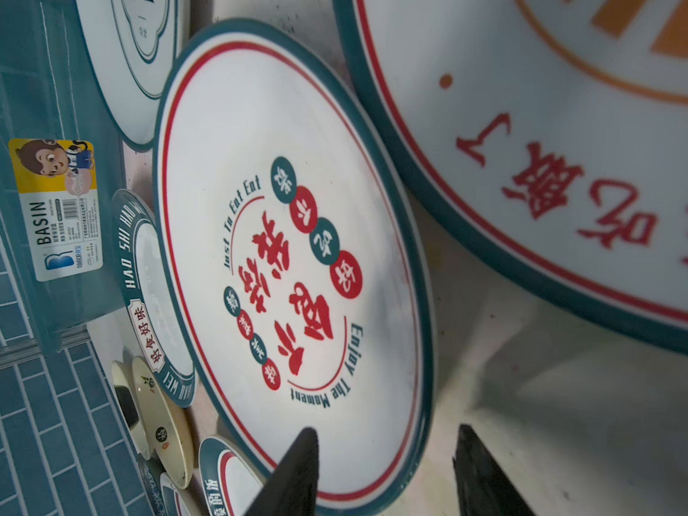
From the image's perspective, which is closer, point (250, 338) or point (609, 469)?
point (609, 469)

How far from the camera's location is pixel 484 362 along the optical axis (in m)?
0.092

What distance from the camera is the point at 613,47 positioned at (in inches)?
2.12

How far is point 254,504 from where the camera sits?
69mm

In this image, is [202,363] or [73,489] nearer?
[202,363]

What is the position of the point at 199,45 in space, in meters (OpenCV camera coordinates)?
(-0.060, -0.084, 0.140)

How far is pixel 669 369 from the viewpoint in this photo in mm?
59

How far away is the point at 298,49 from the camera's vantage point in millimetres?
99

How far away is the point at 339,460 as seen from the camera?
0.481 ft

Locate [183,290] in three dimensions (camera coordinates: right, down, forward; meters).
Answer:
(-0.111, 0.022, 0.229)

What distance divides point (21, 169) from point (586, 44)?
1.183ft

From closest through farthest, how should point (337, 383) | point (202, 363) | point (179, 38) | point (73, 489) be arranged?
point (337, 383) → point (179, 38) → point (202, 363) → point (73, 489)

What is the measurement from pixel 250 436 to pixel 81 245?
25.7 centimetres

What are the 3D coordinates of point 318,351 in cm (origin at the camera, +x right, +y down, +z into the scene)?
(-1.1, 4.3, 15.0)

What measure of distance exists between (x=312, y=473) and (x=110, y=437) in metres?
0.924

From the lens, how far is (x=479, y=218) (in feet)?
0.236

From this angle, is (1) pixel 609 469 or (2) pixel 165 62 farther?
(2) pixel 165 62

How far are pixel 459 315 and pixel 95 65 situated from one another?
320 mm

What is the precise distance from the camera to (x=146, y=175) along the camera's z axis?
0.956ft

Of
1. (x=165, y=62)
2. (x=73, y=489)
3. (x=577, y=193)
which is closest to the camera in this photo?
(x=577, y=193)

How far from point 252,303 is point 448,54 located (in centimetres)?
15.7

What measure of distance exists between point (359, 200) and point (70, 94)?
0.961ft

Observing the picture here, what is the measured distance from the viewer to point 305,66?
98 millimetres
